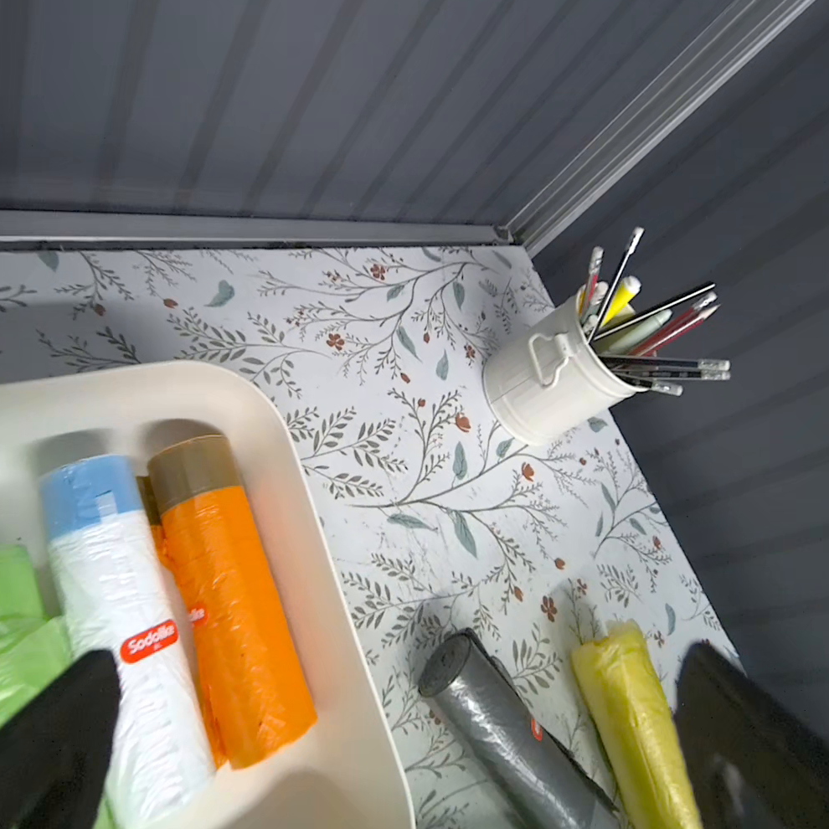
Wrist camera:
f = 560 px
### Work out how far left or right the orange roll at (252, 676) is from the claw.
Close to 6.6 cm left.

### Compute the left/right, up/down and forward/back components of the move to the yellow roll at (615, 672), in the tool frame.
It's 15.4 cm right, 27.1 cm down and 19.3 cm forward.

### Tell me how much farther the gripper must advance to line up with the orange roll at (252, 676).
11.2 cm or so.

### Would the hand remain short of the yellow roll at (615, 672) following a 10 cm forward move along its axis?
yes

